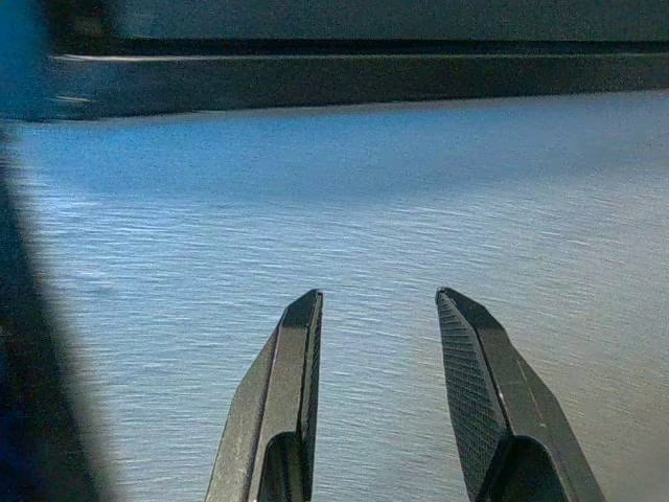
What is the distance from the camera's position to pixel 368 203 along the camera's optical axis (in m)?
0.242

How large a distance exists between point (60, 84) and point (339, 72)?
121 mm

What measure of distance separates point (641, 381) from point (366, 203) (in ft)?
1.099

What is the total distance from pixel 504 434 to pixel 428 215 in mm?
201

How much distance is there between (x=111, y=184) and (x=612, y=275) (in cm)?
35.9

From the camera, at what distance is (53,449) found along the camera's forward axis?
21.7 centimetres

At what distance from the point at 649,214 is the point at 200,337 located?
1.148ft

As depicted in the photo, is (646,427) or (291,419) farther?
(646,427)

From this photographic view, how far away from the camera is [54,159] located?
18.2cm

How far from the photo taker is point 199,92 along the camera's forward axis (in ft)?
0.622

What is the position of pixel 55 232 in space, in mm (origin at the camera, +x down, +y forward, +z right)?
(-6, 189, -125)

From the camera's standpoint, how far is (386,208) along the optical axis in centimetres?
24.7

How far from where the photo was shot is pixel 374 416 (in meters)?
0.283

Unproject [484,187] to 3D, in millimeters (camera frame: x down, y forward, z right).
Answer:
(-37, 270, 96)

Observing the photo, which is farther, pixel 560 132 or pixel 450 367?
pixel 560 132

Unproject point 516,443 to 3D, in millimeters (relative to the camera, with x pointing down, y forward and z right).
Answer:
(31, 66, 29)

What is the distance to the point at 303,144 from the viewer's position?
0.718 ft

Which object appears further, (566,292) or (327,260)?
(566,292)

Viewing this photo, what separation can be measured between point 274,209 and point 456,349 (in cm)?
14.8

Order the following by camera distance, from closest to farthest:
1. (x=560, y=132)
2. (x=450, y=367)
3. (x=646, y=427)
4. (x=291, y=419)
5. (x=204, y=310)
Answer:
1. (x=291, y=419)
2. (x=450, y=367)
3. (x=204, y=310)
4. (x=560, y=132)
5. (x=646, y=427)

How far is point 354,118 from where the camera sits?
0.741 ft

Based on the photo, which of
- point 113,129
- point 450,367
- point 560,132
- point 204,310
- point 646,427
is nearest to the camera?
point 450,367

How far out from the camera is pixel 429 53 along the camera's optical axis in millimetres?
222
